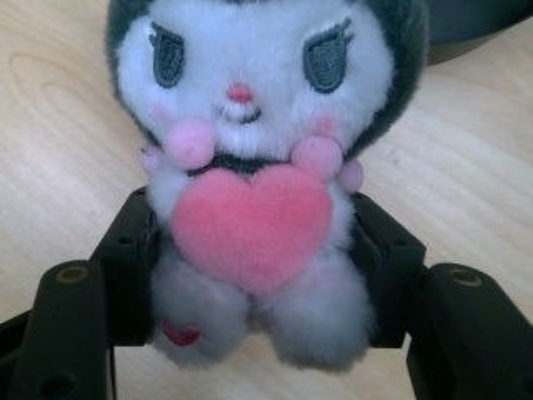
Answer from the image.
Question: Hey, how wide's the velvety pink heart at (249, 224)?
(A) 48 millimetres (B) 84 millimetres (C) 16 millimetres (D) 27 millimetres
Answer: (D) 27 millimetres

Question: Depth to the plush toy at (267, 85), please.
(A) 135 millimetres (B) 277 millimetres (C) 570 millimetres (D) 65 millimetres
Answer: (D) 65 millimetres

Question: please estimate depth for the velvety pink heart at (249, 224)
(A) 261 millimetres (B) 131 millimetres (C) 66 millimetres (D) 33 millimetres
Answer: (C) 66 millimetres

